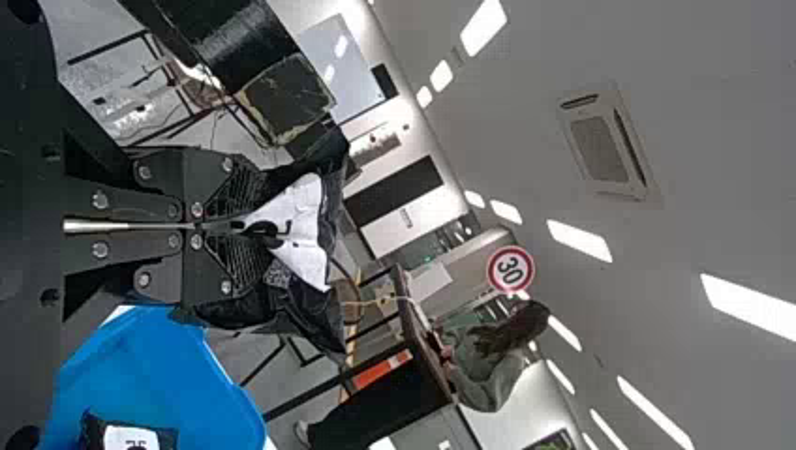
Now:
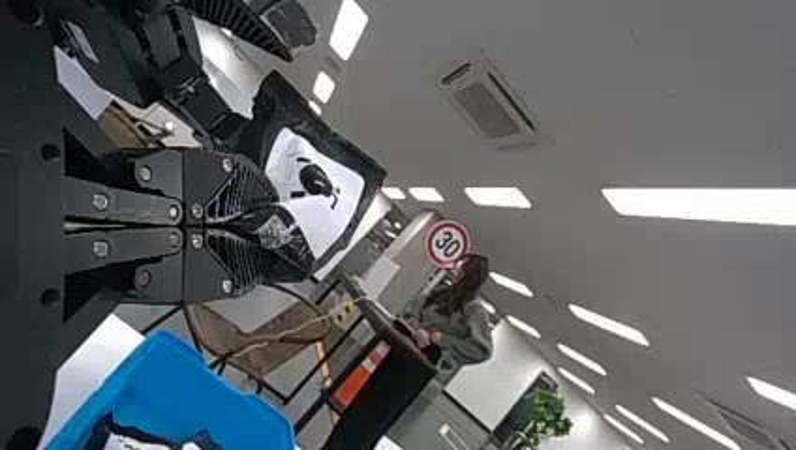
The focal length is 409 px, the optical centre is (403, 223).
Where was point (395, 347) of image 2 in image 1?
[418, 361]
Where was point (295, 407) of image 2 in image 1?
[310, 374]
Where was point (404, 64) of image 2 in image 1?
[527, 76]
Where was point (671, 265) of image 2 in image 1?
[757, 383]
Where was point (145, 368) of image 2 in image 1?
[144, 327]
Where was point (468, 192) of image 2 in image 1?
[550, 224]
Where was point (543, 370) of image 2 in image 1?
[566, 428]
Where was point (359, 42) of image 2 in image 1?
[490, 42]
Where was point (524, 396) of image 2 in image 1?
[535, 446]
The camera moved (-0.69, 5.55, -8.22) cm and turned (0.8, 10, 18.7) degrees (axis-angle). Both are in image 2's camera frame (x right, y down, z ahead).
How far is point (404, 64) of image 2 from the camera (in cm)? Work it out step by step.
Same point in image 1: (527, 76)
Lens distortion: small
Corrected for the turn = (527, 76) rotated by (-0.8, -10, -18.7) degrees = (403, 66)
Parallax in y = 66 - 64 = 2 px, too small to triangulate
Depth ≈ 378.8 cm
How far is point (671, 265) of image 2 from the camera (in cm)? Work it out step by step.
Same point in image 1: (757, 383)
Lens distortion: small
Corrected for the turn = (757, 383) rotated by (-0.8, -10, -18.7) degrees = (677, 272)
Parallax in y = 272 - 265 = 7 px, too small to triangulate
Depth ≈ 324.3 cm
